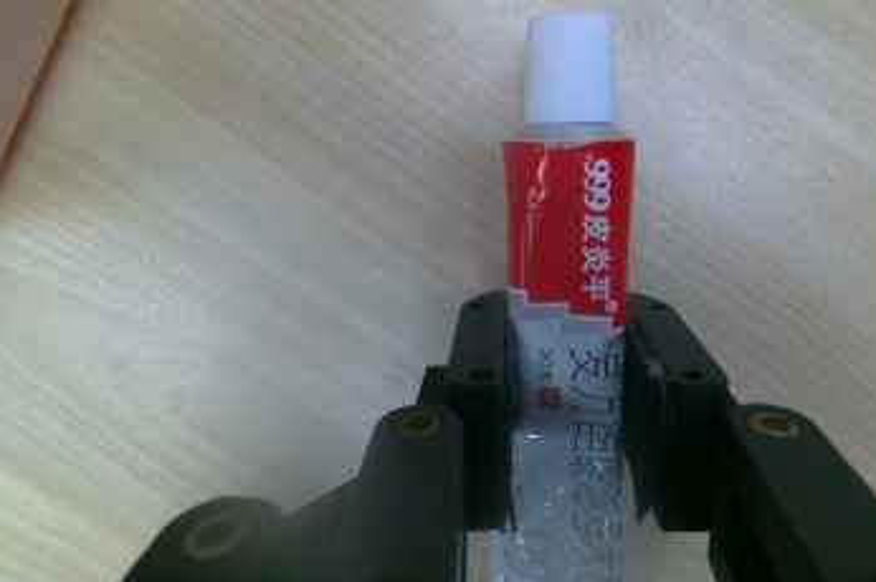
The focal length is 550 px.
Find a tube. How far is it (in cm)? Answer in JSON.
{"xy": [568, 158], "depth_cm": 7.2}
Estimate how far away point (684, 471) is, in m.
0.07
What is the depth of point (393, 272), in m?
0.11
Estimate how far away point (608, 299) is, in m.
0.08
